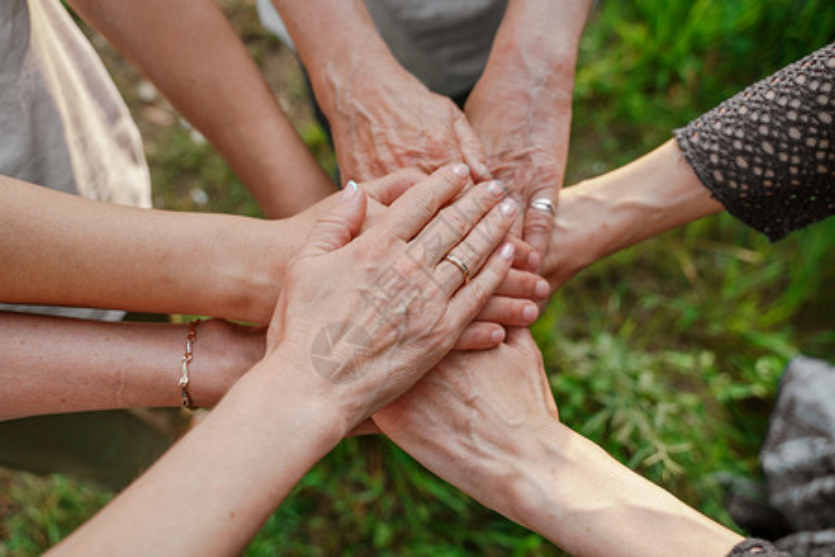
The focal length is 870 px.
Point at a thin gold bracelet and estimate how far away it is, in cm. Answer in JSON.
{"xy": [186, 366], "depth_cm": 57.7}
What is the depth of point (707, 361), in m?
0.776
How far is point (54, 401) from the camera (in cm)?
56.3
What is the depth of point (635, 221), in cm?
64.5
